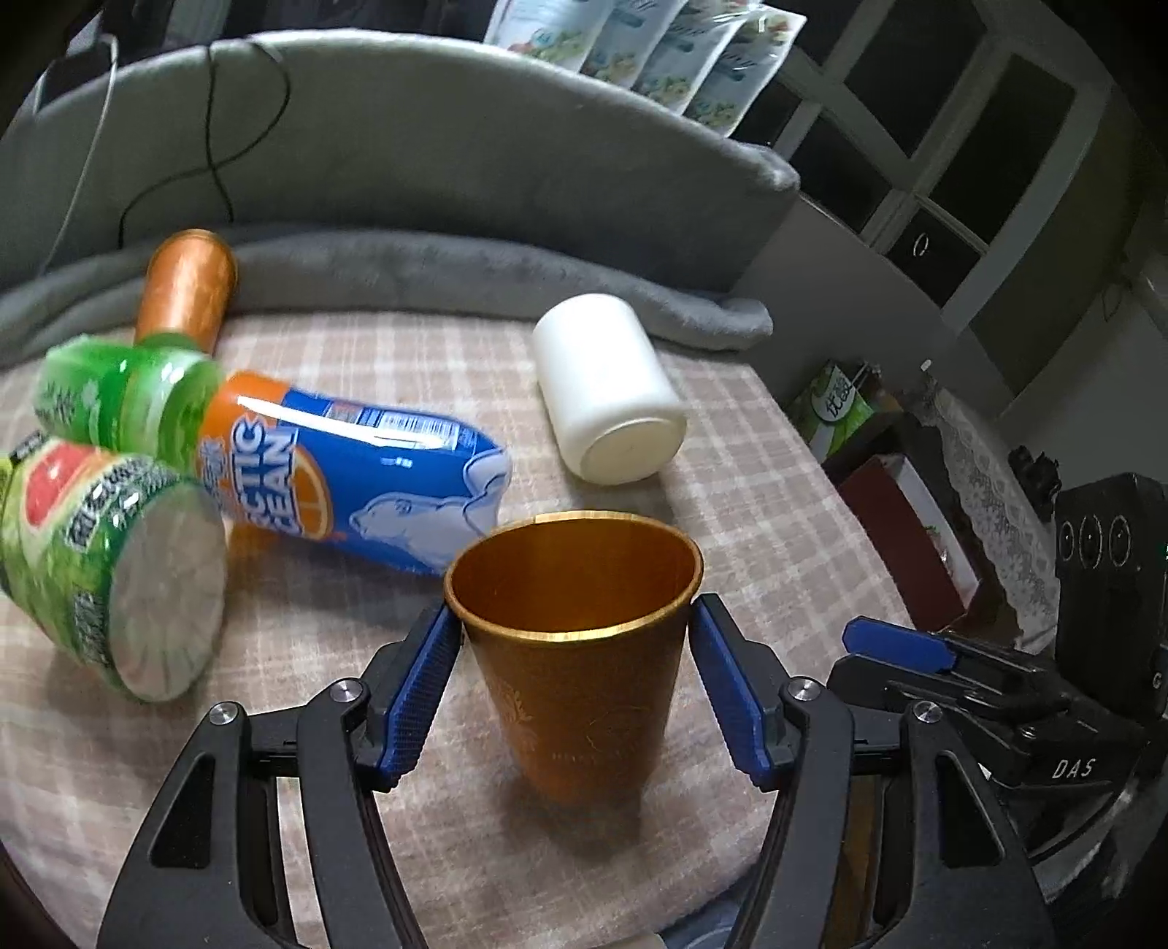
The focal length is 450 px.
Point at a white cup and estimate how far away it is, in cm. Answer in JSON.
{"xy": [606, 391], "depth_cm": 22.3}
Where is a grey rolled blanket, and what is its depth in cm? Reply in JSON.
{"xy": [439, 271], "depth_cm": 29.0}
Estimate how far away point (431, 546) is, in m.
0.16
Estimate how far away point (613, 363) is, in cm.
23.2
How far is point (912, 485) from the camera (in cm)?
71.1
